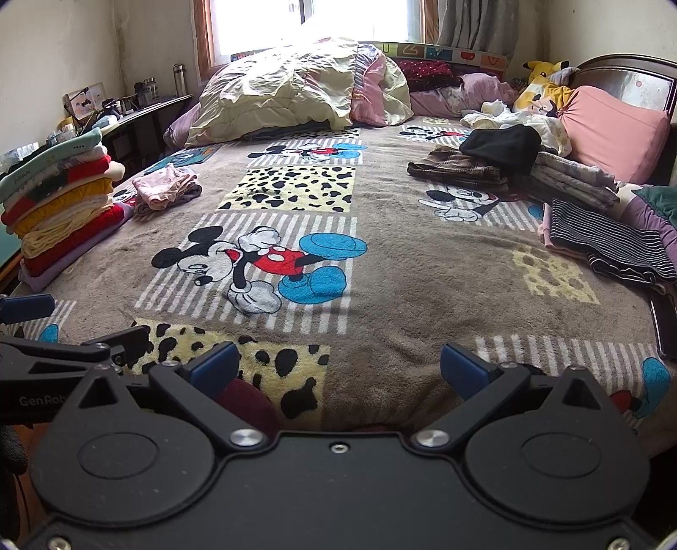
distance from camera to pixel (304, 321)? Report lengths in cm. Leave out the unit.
40.3
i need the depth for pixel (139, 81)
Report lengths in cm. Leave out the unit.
170.4
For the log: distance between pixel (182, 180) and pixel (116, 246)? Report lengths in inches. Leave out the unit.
9.9
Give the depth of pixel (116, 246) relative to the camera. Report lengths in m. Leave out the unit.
0.573
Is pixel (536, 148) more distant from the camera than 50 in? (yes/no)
no
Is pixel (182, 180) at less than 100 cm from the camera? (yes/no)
yes
